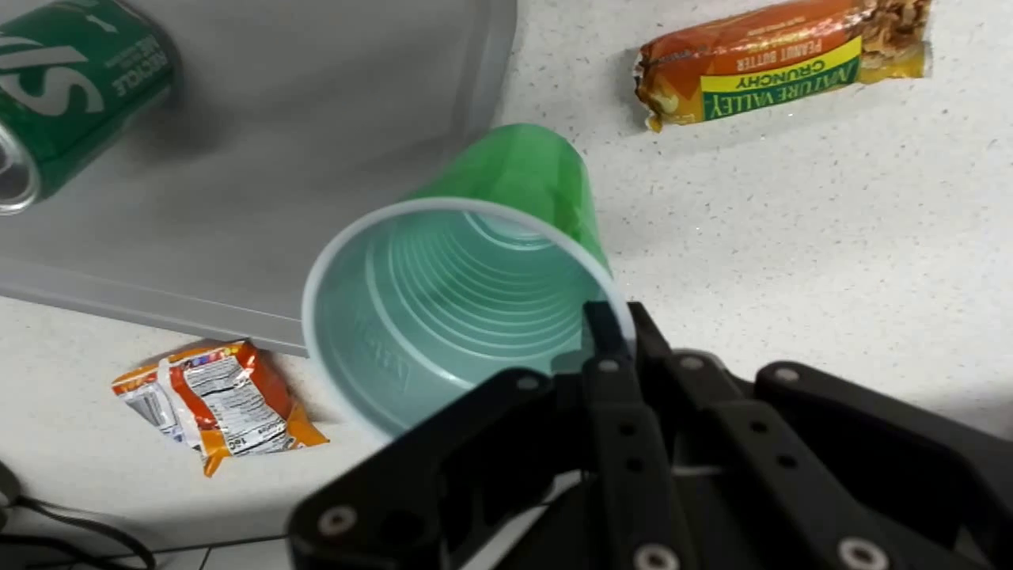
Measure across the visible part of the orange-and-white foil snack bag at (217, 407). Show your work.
True size ≈ 8.6 cm
Edge pixels: (199, 345), (233, 457)
Size in pixels = sqrt((233 - 199)^2 + (457 - 345)^2) = 117 px
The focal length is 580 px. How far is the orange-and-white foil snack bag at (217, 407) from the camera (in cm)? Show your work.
Depth = focal length * true size / size in pixels = 580 * 8.6 / 117 = 42.6 cm
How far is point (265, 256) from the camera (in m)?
0.37
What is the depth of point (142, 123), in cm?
31.3
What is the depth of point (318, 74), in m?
0.29
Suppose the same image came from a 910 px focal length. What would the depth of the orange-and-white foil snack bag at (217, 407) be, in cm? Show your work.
Depth = focal length * true size / size in pixels = 910 * 8.6 / 117 = 66.9 cm
